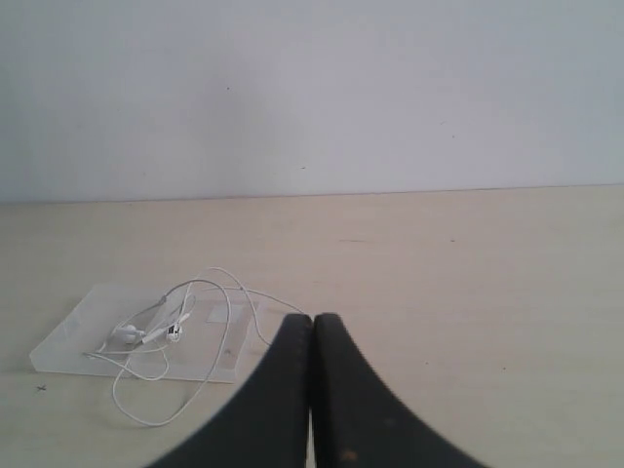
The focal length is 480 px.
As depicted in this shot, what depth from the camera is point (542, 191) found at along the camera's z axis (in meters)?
0.66

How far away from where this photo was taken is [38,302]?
53.1cm

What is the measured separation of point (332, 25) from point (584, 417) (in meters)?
0.48

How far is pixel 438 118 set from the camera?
63.1 centimetres

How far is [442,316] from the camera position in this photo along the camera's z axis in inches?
17.64

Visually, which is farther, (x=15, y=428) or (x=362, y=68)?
(x=362, y=68)

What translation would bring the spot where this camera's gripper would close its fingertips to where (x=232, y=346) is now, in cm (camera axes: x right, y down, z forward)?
(-6.9, 8.6, 31.2)

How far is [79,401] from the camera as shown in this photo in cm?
39.4

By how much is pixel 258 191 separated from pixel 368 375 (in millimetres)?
654

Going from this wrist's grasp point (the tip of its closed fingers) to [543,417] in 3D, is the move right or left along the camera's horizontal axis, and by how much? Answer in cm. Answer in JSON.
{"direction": "right", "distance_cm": 16.6}

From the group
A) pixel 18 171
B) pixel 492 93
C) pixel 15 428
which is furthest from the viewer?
pixel 18 171

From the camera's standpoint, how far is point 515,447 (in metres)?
0.32

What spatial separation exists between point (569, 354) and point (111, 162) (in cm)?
65.4

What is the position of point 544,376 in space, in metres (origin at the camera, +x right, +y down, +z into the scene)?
(0.181, 0.125, 0.375)

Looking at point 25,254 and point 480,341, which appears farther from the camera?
point 25,254

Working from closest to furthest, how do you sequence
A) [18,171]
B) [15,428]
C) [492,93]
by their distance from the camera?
[15,428], [492,93], [18,171]

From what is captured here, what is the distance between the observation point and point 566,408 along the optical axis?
1.143ft

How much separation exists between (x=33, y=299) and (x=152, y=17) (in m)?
0.38

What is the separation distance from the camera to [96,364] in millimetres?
431

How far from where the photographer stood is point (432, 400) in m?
0.36

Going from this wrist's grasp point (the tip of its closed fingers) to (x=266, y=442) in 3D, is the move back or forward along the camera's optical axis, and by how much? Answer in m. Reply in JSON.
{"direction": "back", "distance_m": 0.054}

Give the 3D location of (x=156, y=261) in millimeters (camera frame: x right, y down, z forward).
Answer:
(-187, 57, 585)

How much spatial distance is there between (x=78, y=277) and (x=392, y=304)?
0.37m

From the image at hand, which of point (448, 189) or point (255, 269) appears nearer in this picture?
point (255, 269)

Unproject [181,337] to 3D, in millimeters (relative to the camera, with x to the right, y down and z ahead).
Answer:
(-120, 115, 450)

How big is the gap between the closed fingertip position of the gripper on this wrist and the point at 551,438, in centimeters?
29.0

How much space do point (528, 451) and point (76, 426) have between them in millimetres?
327
